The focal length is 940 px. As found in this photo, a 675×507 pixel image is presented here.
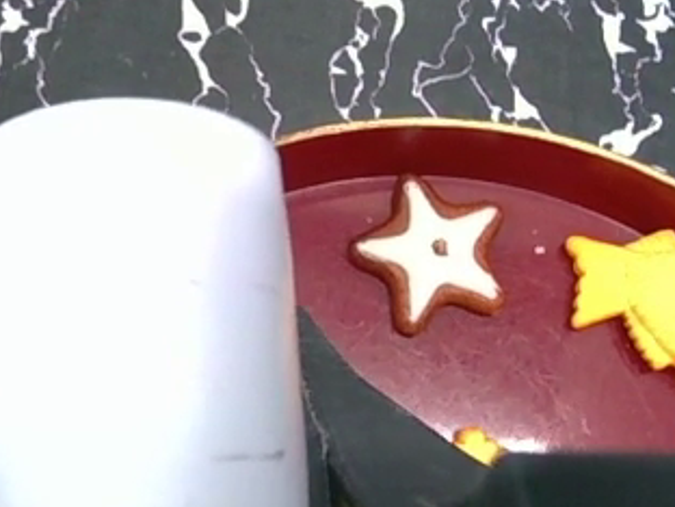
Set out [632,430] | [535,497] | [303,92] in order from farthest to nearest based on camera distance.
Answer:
[303,92] → [632,430] → [535,497]

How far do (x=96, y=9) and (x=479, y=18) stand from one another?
0.136 m

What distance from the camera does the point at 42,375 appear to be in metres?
0.085

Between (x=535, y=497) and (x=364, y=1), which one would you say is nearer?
(x=535, y=497)

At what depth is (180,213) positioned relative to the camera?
0.093m

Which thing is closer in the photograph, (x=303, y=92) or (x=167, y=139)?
(x=167, y=139)

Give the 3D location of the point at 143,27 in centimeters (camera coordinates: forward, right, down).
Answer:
(32.7, -6.9, -8.1)

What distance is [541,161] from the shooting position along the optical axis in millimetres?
299

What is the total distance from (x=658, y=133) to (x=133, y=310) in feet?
0.887

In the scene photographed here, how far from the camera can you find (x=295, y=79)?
324 mm

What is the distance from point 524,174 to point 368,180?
49mm

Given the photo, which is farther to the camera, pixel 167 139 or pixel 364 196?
pixel 364 196

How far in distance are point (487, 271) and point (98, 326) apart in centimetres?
22.0

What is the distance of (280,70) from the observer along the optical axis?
1.065 ft

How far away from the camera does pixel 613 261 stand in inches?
11.69

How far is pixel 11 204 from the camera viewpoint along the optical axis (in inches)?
3.65

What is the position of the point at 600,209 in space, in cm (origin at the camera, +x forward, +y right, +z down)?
(30.5, 8.1, -1.4)

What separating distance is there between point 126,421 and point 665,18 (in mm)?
299

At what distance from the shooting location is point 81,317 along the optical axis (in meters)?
0.087

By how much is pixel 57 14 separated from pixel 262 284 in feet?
0.868

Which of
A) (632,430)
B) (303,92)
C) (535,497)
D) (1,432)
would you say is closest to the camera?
(535,497)

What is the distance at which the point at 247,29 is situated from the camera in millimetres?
328

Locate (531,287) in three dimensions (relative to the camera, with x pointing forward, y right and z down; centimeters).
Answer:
(30.5, 6.0, 1.0)
